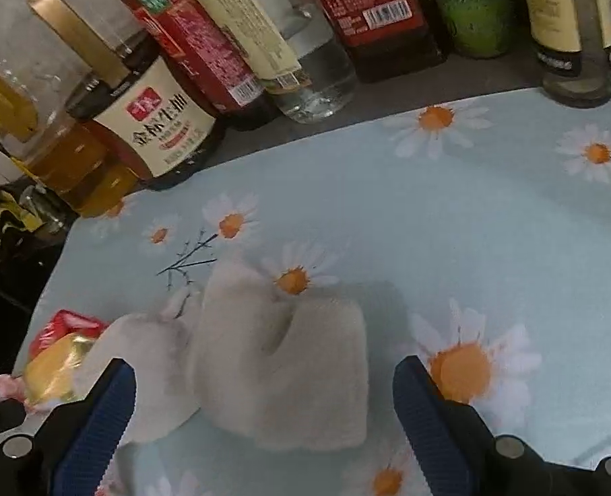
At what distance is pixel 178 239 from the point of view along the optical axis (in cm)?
29.6

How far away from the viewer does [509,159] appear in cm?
19.7

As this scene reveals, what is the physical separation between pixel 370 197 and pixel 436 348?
96 mm

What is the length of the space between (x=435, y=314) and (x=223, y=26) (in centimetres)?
21.0

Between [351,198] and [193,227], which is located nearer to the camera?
[351,198]

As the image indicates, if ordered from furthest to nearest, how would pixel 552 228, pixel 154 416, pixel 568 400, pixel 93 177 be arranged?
1. pixel 93 177
2. pixel 154 416
3. pixel 552 228
4. pixel 568 400

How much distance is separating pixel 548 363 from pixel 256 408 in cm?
11.7

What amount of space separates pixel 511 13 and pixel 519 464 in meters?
0.267

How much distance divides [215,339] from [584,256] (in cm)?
16.4

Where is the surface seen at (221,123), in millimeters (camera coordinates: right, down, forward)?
(-70, -107, 339)

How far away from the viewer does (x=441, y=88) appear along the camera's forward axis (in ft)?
0.818

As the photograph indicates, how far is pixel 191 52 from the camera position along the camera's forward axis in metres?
0.268

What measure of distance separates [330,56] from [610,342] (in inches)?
9.29

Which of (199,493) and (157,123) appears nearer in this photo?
(199,493)

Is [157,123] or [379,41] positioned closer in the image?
[379,41]

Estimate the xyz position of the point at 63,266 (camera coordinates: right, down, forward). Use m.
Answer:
(-0.247, 0.018, 0.373)

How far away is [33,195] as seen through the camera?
403mm

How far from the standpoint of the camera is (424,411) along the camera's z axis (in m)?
0.096

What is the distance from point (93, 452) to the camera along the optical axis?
8.0 cm

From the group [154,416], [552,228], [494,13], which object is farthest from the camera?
[494,13]

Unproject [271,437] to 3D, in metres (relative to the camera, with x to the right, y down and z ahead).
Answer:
(-0.012, 0.076, 0.155)

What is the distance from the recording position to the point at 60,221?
435 millimetres

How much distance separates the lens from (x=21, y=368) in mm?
313
